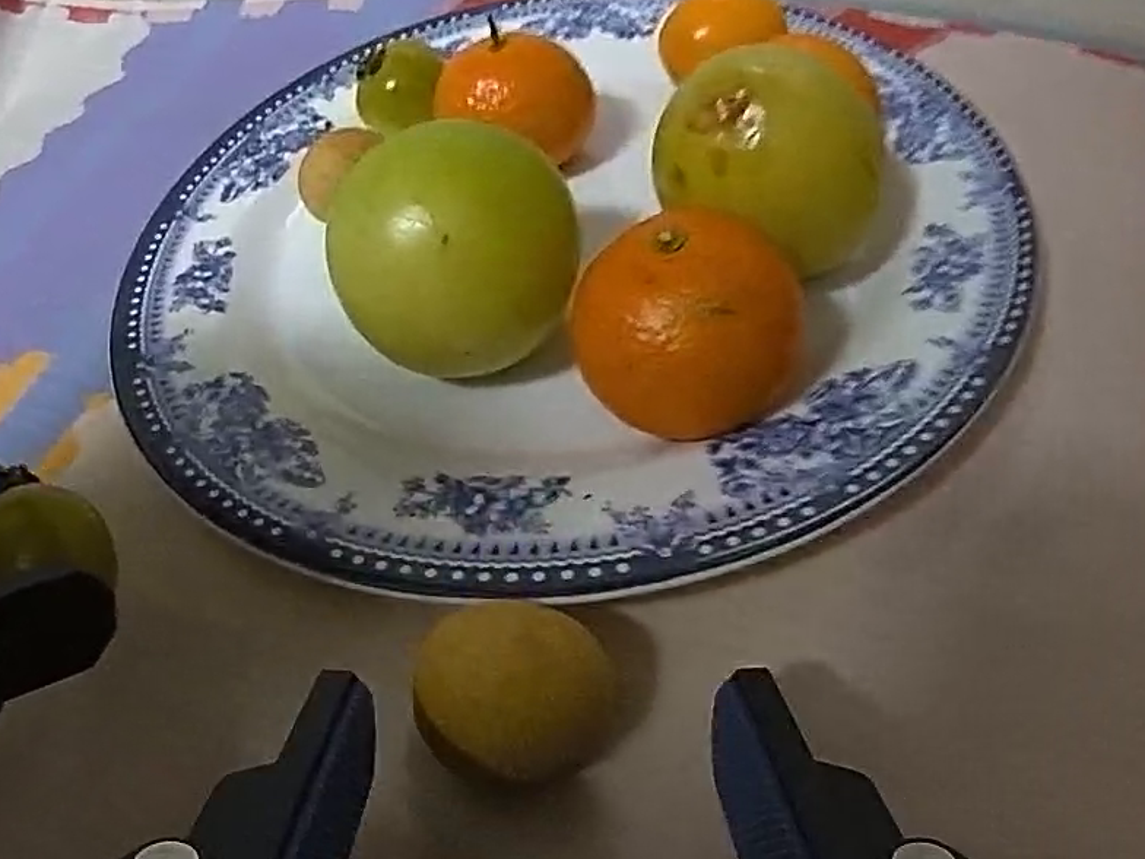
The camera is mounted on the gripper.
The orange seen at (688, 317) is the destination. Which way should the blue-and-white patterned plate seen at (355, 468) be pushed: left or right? Right.
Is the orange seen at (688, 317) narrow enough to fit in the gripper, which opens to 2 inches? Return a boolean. True
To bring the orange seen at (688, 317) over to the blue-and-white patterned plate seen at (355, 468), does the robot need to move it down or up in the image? Down.
